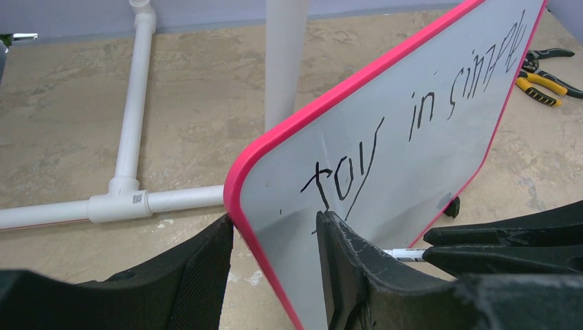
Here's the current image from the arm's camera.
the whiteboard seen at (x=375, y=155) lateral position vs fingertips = right 58 millimeters
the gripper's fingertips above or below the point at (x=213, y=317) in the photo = above
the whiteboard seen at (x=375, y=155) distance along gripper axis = 47 millimeters
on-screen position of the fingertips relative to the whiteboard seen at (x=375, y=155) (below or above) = below
